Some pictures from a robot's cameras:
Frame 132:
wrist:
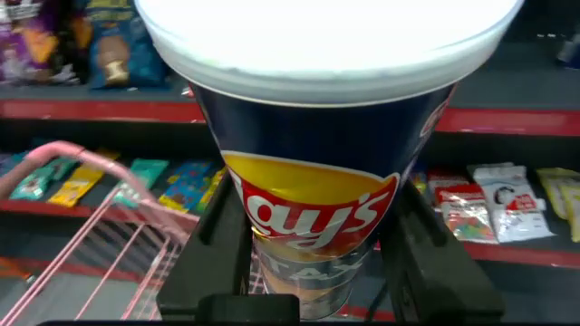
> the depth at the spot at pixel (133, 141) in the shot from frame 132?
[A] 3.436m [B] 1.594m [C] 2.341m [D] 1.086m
[D]
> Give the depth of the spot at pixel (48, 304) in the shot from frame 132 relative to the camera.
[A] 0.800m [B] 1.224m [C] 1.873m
[B]
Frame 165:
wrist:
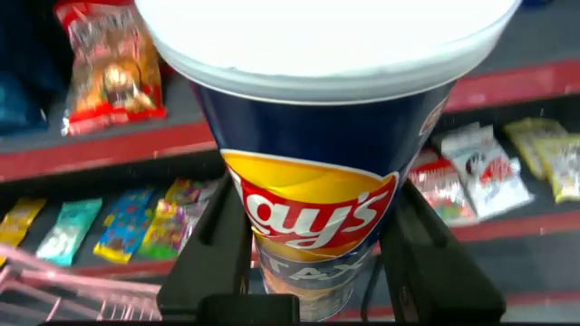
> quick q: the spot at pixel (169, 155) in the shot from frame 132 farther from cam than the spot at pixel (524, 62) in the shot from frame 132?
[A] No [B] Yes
[B]
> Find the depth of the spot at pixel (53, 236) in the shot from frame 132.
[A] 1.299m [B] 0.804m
[A]
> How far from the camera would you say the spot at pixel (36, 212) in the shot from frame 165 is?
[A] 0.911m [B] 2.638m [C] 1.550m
[A]
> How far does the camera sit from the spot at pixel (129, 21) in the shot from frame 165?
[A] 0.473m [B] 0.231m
[A]
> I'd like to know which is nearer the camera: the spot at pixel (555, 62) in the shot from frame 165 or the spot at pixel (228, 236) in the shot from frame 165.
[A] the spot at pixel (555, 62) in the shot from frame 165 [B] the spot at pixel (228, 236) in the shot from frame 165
[B]
